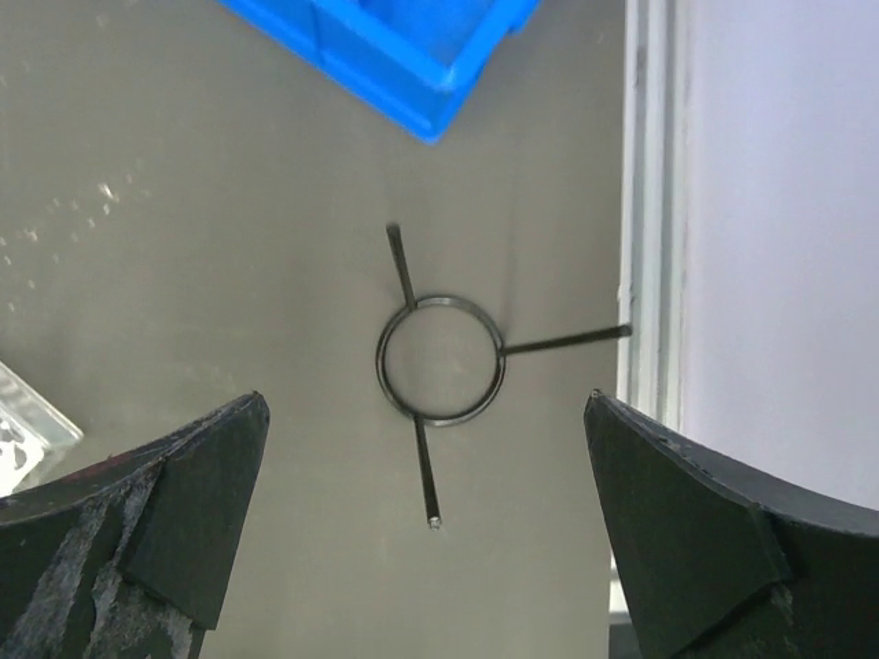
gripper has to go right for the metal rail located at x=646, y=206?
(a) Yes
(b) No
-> a
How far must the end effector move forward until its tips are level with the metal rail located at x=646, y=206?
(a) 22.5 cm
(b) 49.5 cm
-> a
